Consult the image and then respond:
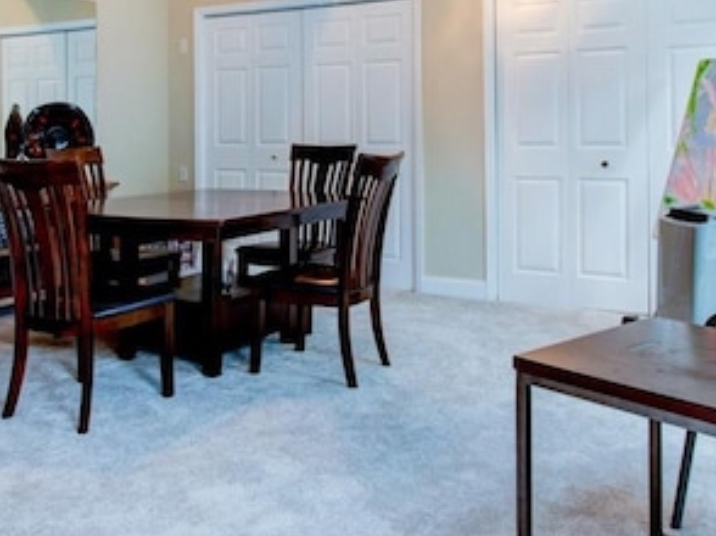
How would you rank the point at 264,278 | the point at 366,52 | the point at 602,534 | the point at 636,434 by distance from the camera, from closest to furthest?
the point at 602,534, the point at 636,434, the point at 264,278, the point at 366,52

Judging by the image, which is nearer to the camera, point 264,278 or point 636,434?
point 636,434

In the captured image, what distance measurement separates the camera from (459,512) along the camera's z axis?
2474mm

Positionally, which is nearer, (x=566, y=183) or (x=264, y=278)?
(x=264, y=278)

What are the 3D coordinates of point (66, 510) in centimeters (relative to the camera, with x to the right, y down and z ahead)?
(-84, 69, 239)

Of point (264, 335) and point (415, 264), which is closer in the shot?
point (264, 335)

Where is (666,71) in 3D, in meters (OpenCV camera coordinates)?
(1.78, -1.16, 5.05)

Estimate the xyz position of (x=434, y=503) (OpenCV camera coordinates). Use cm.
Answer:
(21, 67, 253)

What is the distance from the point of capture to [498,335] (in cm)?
468

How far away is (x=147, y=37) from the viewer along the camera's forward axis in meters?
6.38

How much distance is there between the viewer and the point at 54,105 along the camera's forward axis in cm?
563

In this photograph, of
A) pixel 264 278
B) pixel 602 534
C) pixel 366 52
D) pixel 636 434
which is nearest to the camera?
pixel 602 534

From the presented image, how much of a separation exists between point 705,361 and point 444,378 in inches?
80.5

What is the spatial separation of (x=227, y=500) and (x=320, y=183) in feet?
8.36

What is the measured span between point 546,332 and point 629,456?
1.84 m

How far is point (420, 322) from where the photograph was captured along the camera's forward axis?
492 cm

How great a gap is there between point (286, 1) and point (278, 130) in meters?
0.96

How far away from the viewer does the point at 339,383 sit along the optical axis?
3.68 meters

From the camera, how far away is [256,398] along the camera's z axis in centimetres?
345

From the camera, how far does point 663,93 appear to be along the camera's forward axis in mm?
5061

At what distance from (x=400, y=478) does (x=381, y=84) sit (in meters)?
3.69

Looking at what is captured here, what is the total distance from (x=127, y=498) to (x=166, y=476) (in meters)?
0.19

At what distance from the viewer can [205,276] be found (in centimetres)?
366
